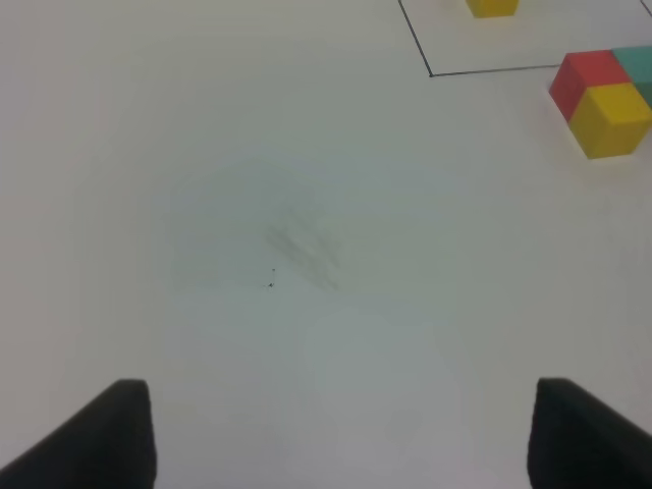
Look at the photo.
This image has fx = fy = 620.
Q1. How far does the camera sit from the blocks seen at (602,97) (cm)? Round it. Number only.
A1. 47

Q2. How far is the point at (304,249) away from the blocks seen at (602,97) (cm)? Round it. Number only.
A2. 25

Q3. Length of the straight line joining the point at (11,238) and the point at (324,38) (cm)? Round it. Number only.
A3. 30

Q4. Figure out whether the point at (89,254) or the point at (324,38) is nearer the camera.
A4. point at (89,254)

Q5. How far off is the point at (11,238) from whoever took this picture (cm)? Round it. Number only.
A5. 40

